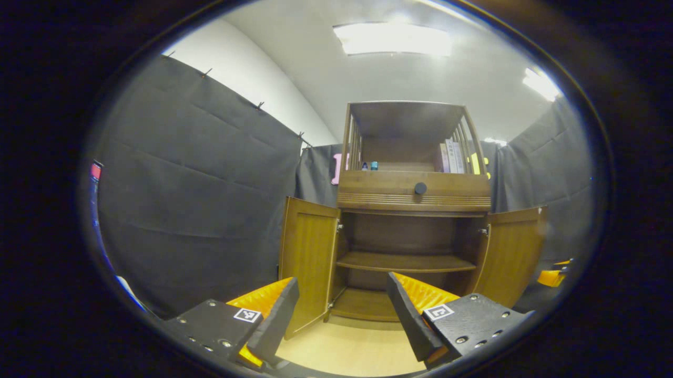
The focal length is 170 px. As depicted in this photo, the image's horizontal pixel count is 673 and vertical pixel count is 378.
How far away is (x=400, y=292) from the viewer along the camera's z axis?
9.6 centimetres

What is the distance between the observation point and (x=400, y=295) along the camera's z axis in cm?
9.2

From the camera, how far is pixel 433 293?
0.082 m

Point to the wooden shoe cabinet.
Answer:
[415,197]

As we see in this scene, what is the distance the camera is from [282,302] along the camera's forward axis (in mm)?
84
